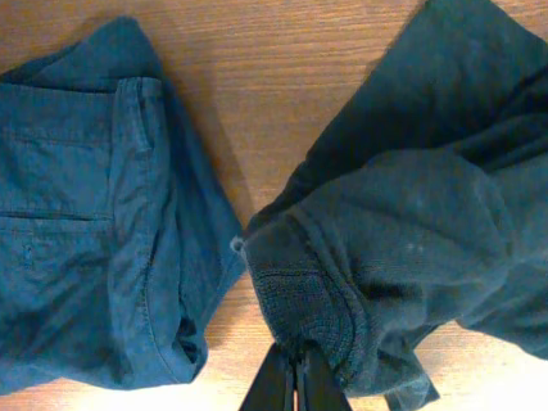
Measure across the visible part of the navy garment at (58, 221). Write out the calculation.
Real span ~ 23.9 cm
Edge pixels: (46, 58), (70, 377)
Span in pixels = sqrt((70 - 46)**2 + (377 - 58)**2) = 320 px
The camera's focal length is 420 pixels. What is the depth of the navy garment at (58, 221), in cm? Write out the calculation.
Depth = focal length * real span / span in pixels = 420 * 23.9 / 320 = 31.4 cm
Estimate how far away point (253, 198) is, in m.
0.320
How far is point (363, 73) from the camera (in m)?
0.311
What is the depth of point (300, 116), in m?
0.316
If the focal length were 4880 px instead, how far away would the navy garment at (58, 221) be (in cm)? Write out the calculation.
Depth = focal length * real span / span in pixels = 4880 * 23.9 / 320 = 364.5 cm
